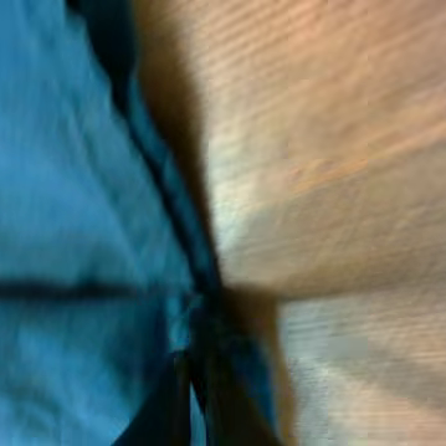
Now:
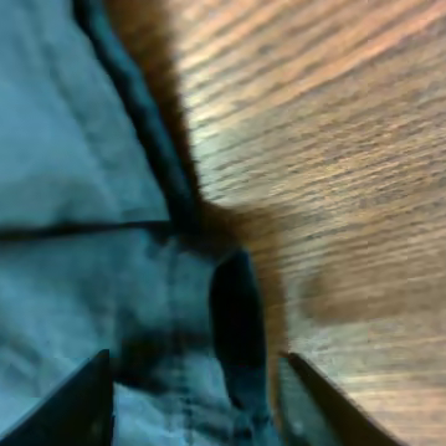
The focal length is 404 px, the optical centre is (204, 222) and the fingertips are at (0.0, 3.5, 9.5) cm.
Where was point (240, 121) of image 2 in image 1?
[260, 209]
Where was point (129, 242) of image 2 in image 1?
[152, 310]
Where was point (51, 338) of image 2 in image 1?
[74, 394]
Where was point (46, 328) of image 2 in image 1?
[70, 385]
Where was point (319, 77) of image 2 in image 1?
[339, 171]
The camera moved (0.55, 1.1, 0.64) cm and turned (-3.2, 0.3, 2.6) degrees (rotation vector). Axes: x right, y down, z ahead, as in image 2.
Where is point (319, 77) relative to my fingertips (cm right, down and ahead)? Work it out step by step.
Same point in image 1: (339, 171)
Lens distortion: small
With the camera's turn undone = (339, 171) rotated by (3.2, -0.3, -2.6) degrees = (335, 142)
Shift in y = 142 - 77 = 65 px
Pixels from centre = 142 - 222 = -80 px
Depth = (focal length * move down - pixels from centre * move ahead) / shift = (404 * 1.1 - (-80) * 0.64) / 65 = (444.4 - (-51.2)) / 65 = 495.6 / 65 = 7.6 cm
Right of the camera = (x - centre x) * depth / focal length = (319 - 204) * 7.6 / 404 = 2.2 cm
Down from the camera = (y - centre y) * depth / focal length = (77 - 222) * 7.6 / 404 = -2.7 cm
Offset = (right, down, depth) - fingertips = (2.2, -2.7, 7.6) - (0.0, 3.5, 9.5) = (2.2, -6.2, -1.9) cm
Between the fingers? no
